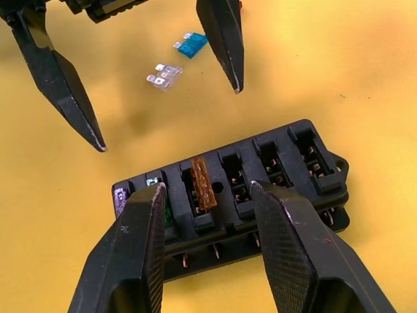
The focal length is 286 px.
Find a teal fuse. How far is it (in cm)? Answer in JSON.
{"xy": [190, 43], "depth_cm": 18.8}
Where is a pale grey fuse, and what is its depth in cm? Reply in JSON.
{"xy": [165, 75], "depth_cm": 18.6}
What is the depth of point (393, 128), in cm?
13.5
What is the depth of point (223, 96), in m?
0.17
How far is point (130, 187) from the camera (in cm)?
12.7
